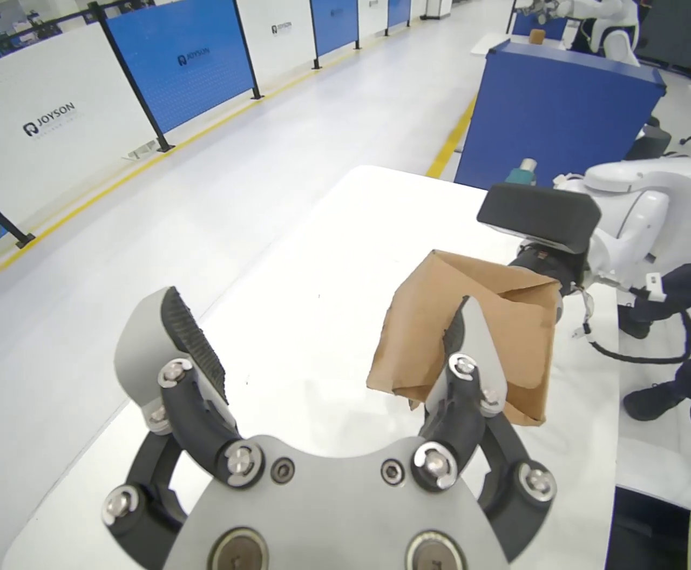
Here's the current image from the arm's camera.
Prompt: Estimate how far from the lens the spot at pixel 93,158 is. (in m) Answer in a sentence.
Response: The picture puts the spot at pixel 93,158 at a depth of 1.94 metres.

Prompt: The spot at pixel 202,148 is how far from the spot at pixel 93,158? (in m) Answer in a sentence.
Response: The Euclidean distance from the spot at pixel 93,158 to the spot at pixel 202,148 measures 0.85 metres.

Prompt: The spot at pixel 367,72: how much farther than the spot at pixel 73,393? (in m) Answer in a sentence.
Response: Seen from the camera, the spot at pixel 367,72 lies further off than the spot at pixel 73,393 by about 2.23 metres.

Prompt: depth of the spot at pixel 121,391
(in m) Answer in a sentence.
Response: From the lens, the spot at pixel 121,391 is about 1.05 metres away.

Prompt: Say whether the spot at pixel 202,148 is located less than 4 metres from the camera that shot this. (yes/no)
Response: yes

Prompt: Which object has the greater depth, the spot at pixel 340,8 or the spot at pixel 268,146? Answer in a sentence.
Response: Ranking the spot at pixel 340,8 and the spot at pixel 268,146 by depth, the farther comes out as the spot at pixel 340,8.

Prompt: How far is the spot at pixel 73,393 from the spot at pixel 268,146? (in m) Answer in a sentence.
Response: The direct distance between the spot at pixel 73,393 and the spot at pixel 268,146 works out to 2.16 metres.

